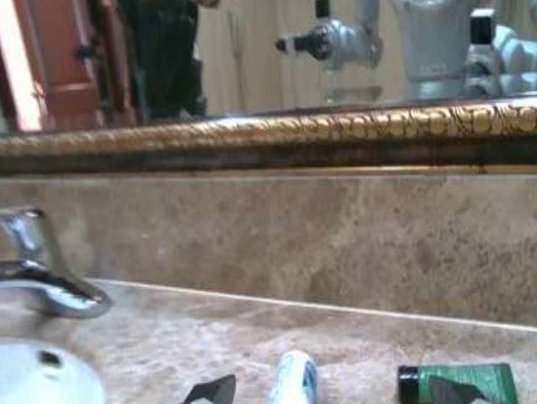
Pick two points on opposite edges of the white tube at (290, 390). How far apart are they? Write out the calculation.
Actual size ≈ 3.8 cm
Endpoints: (273, 387), (317, 397)
Size in the image = √((317 − 273)² + (397 − 387)²) = 45 px
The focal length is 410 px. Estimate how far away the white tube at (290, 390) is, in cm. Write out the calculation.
Distance from the camera = focal length × actual size ÷ size in the image = 410 × 3.8 ÷ 45 = 34.6 cm
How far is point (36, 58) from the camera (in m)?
2.256
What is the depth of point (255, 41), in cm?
282.8
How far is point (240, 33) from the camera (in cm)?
268.3
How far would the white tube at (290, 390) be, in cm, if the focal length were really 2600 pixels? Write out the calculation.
Distance from the camera = focal length × actual size ÷ size in the image = 2600 × 3.8 ÷ 45 = 219.6 cm
